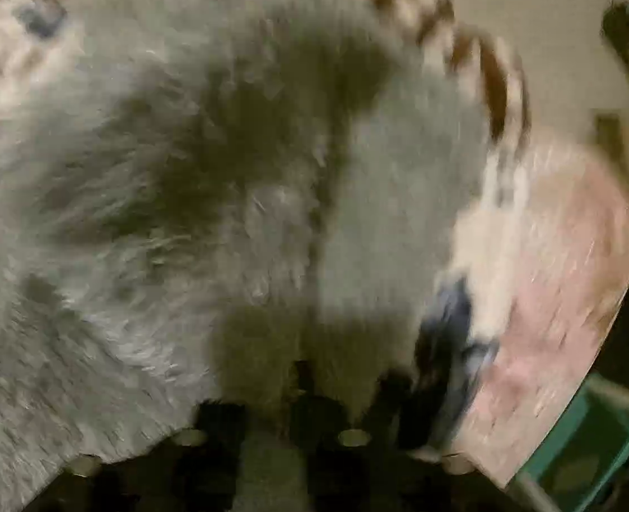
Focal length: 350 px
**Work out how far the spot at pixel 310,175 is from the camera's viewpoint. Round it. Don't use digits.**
Four inches

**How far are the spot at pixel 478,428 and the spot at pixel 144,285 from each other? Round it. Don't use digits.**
Five inches

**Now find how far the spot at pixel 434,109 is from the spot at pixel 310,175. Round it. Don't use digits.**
Two inches

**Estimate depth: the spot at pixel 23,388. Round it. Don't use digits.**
Three inches

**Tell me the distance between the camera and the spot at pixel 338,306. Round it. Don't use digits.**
Four inches

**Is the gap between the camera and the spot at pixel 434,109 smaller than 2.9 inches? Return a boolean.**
False

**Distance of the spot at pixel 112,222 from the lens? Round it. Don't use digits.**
Three inches

